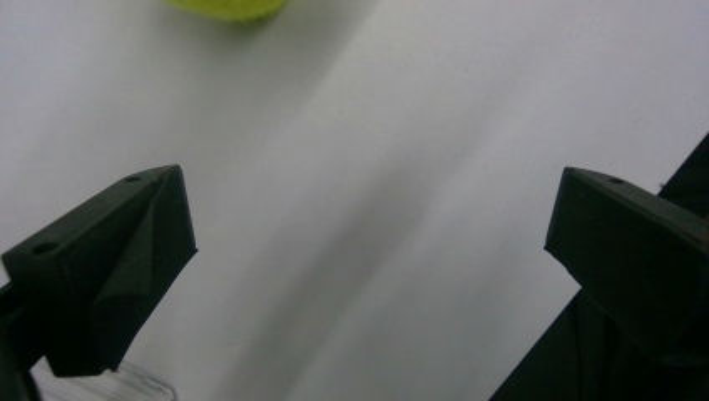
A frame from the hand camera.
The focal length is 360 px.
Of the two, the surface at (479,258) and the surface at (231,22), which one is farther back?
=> the surface at (479,258)
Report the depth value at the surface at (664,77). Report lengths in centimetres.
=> 14.5 cm
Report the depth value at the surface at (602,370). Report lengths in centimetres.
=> 16.6 cm
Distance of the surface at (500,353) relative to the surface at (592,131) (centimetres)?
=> 10.4 cm
